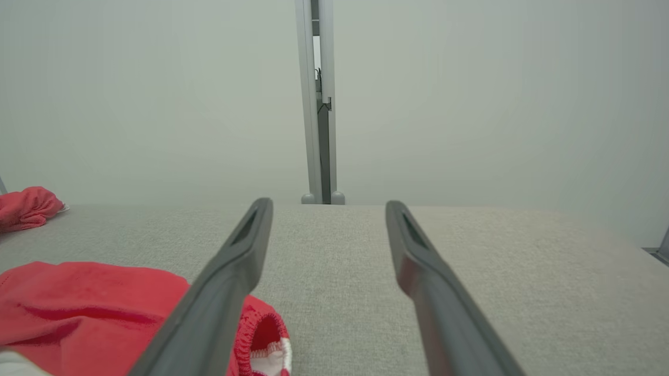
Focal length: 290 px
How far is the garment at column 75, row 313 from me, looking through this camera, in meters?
~0.198 meters
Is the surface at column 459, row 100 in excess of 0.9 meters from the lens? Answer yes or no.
No
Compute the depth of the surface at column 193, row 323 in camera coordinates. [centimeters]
~6.0 centimeters
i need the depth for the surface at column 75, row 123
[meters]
~0.764 meters
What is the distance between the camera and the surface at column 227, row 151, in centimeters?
~77.1 centimeters
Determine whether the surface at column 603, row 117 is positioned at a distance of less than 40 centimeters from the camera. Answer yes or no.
No
